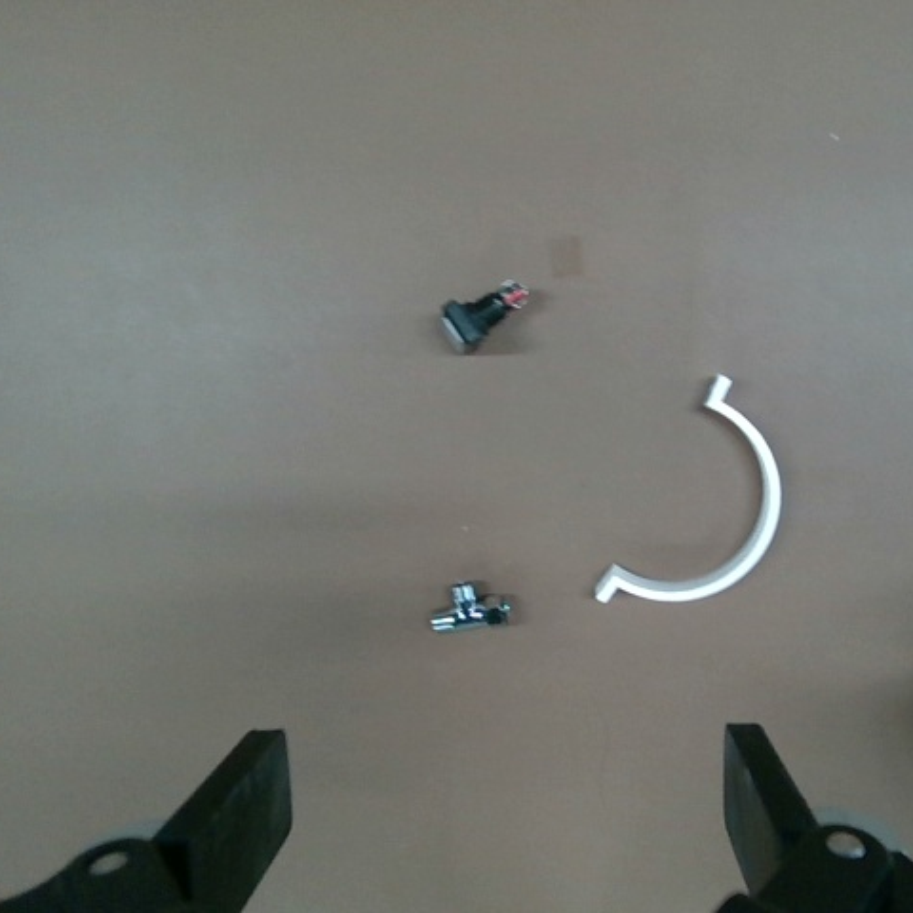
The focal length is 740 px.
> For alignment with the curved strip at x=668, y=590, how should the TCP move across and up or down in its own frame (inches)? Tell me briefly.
Move the gripper 3.8 in right and 2.8 in down.
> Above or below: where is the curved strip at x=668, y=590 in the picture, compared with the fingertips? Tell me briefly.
In the picture, the curved strip at x=668, y=590 is above the fingertips.
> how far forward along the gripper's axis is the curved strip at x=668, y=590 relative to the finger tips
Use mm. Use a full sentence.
The fingertips would come level with the curved strip at x=668, y=590 after a forward move of 406 mm.
